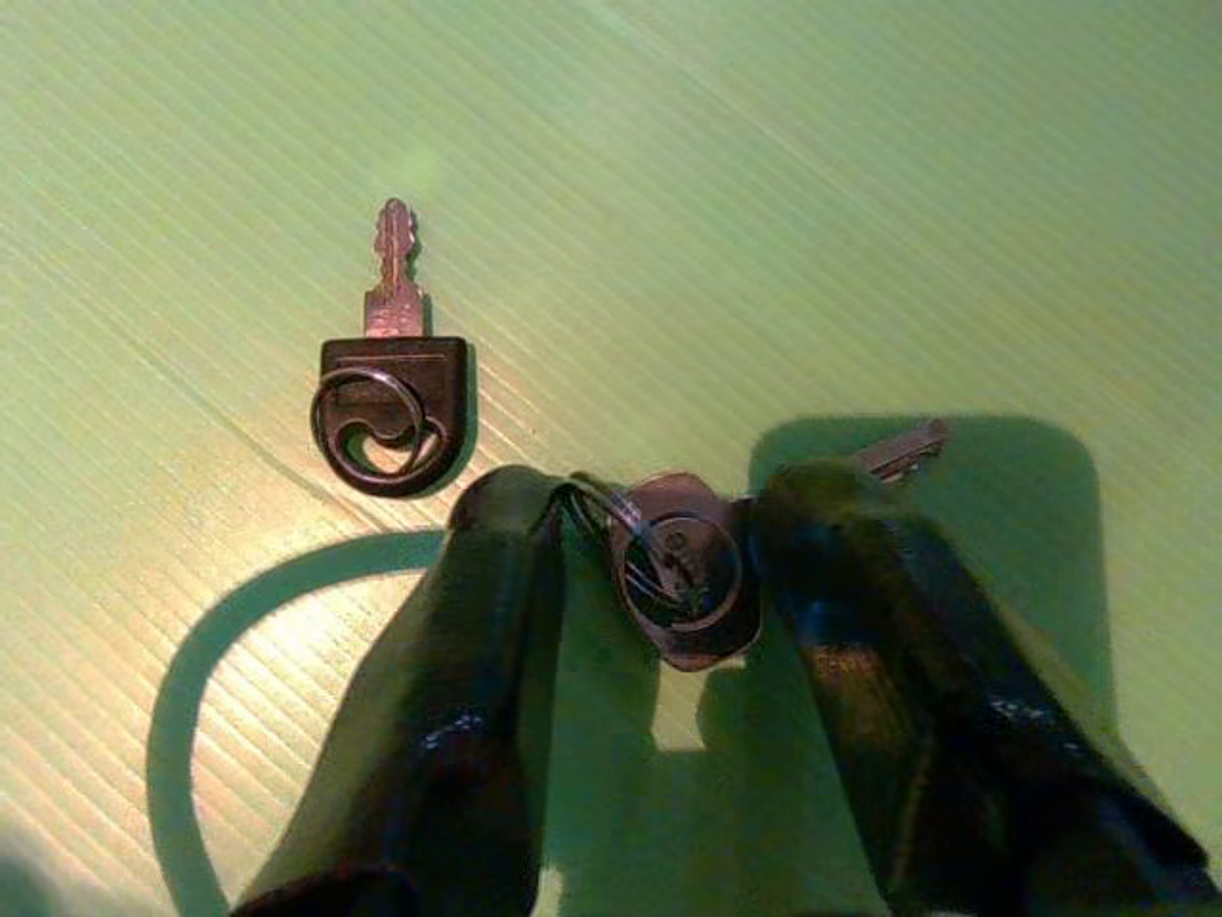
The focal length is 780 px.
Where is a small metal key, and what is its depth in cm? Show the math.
Location: (392, 386)
Endpoints: (323, 347), (466, 347)
Apparent size = 466 - 323 = 143 px
Real size ≈ 2.3 cm
Depth = focal length × real size / apparent size = 780 × 2.3 / 143 = 12.5 cm
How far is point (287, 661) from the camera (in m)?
0.117
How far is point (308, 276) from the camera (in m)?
0.131
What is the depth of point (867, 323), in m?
0.128
